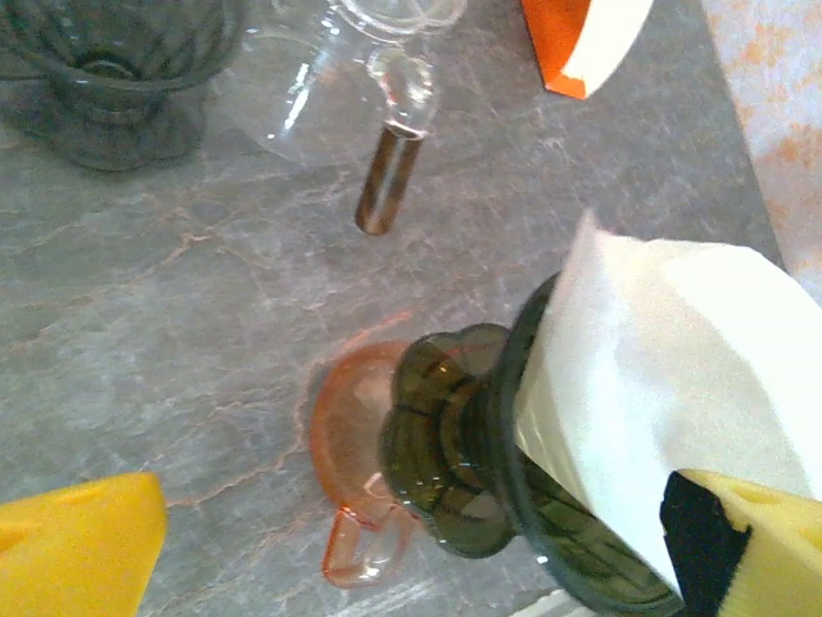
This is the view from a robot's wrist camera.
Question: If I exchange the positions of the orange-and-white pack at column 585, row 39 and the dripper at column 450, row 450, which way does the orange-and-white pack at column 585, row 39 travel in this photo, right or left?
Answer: Left

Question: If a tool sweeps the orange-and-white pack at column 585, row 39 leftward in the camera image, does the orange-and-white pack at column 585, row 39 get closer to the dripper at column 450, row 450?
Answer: Yes

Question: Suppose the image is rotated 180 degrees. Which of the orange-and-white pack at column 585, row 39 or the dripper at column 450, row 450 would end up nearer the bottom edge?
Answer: The orange-and-white pack

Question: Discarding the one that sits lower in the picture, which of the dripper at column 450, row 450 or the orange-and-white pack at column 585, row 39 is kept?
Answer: The orange-and-white pack

